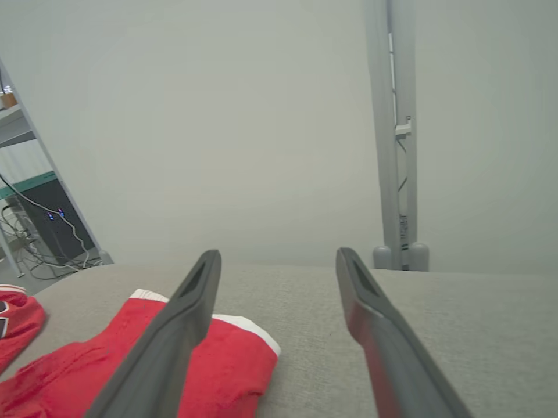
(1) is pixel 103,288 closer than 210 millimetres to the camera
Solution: No.
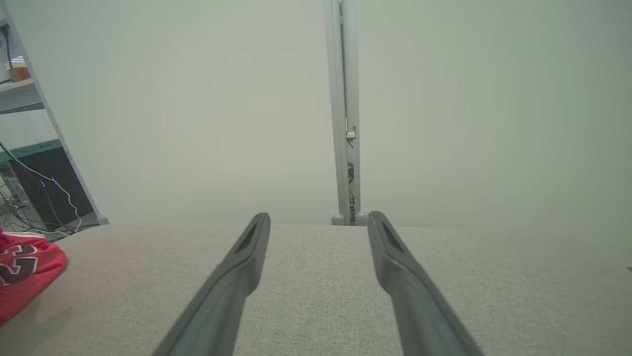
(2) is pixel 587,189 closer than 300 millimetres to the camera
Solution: No.
